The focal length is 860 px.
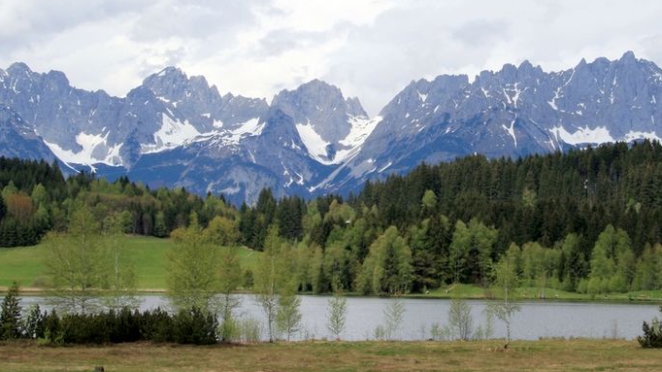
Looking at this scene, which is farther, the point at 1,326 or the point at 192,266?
the point at 192,266

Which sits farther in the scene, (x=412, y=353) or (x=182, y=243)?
(x=182, y=243)

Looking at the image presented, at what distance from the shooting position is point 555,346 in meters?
63.9

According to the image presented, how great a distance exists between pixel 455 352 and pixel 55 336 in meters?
26.9

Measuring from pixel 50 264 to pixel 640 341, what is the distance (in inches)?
2071

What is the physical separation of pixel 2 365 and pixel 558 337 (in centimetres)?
4924

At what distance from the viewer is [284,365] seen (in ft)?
164

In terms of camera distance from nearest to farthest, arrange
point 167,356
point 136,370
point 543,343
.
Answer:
point 136,370
point 167,356
point 543,343

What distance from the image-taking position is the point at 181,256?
3075 inches

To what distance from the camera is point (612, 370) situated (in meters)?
47.4

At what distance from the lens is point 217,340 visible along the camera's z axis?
62.6 metres

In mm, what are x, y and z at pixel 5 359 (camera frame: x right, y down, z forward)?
(-18229, 9754, 49212)

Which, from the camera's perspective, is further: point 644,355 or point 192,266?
point 192,266

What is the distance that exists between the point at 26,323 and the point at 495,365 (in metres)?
32.3

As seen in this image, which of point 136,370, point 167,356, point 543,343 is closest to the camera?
point 136,370

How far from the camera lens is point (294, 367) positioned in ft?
161

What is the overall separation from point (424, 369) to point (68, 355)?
21.2m

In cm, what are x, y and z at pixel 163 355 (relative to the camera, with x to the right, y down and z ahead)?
(-1024, 1042, 5320)

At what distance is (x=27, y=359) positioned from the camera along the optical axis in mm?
49360

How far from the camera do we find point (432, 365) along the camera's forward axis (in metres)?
50.5

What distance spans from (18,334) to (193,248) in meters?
21.4

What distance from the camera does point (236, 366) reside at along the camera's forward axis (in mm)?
48555

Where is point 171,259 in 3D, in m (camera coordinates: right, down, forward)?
(-14.60, 6.77, 79.56)
